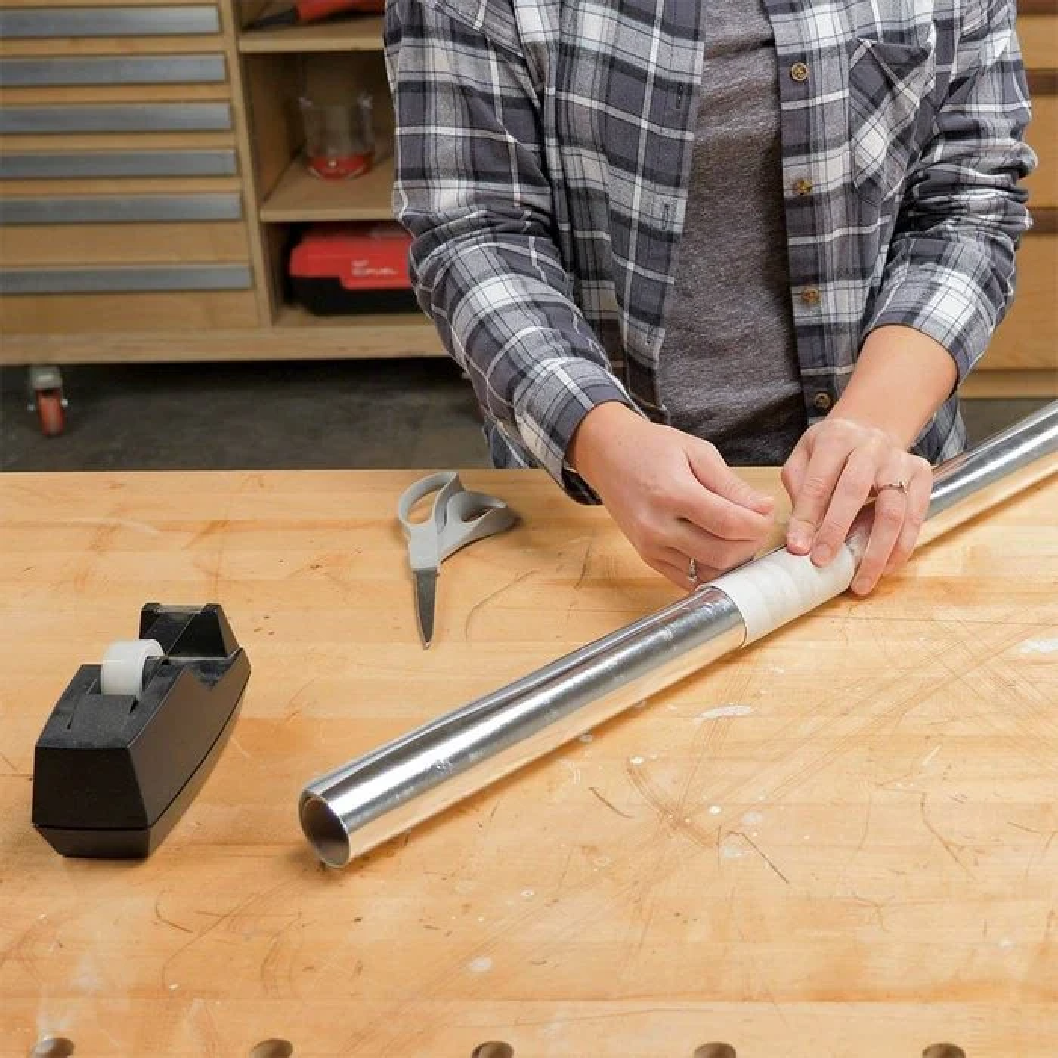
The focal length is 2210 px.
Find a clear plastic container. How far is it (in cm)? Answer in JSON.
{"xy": [339, 136], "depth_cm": 353.9}
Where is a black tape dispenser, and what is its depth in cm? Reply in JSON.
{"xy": [139, 733], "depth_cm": 133.1}
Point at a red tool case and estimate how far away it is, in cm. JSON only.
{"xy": [352, 269], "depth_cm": 351.7}
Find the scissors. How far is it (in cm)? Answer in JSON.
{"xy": [445, 534], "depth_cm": 163.1}
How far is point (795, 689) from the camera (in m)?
1.471
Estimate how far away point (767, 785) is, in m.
1.389
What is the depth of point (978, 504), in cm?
162.4
